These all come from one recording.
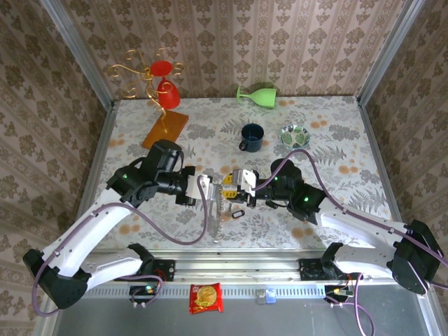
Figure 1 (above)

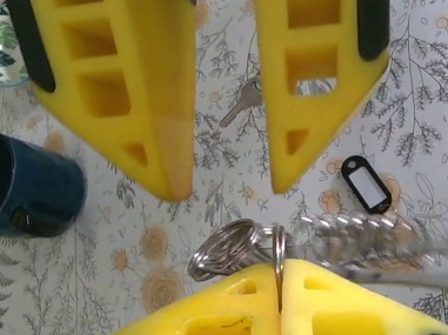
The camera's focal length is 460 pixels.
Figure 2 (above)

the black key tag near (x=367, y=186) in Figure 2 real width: 0.02m
